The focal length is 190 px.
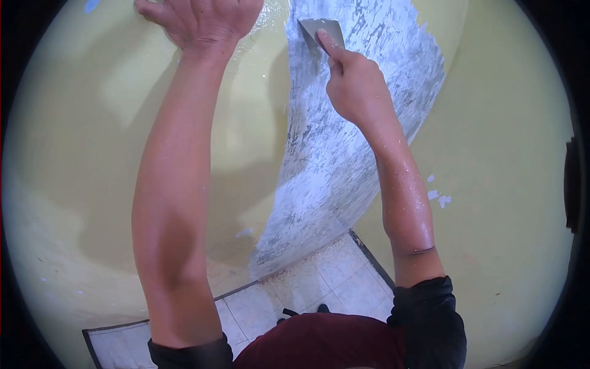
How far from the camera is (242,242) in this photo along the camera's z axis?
631 millimetres

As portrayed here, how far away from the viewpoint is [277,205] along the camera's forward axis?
566 millimetres

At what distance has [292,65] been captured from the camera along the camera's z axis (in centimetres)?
25.3

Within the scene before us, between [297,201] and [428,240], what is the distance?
43.5 cm

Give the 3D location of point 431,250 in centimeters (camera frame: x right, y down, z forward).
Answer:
(23.2, 10.8, 23.4)

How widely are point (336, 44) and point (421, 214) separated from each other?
268 millimetres

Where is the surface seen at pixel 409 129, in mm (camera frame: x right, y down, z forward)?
(524, -247, 694)

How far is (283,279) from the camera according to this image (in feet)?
4.371

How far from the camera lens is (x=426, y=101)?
0.593 m

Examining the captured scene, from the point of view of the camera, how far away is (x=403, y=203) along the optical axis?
22.4cm

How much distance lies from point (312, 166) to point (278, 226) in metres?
0.303

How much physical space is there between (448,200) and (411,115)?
1.743ft

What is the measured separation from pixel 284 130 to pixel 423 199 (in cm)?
27.4

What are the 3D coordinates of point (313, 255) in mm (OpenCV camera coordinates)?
(190, 595, 1504)

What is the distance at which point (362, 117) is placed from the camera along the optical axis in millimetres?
188

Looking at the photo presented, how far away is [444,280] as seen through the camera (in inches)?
7.43

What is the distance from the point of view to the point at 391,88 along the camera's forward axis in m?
0.422
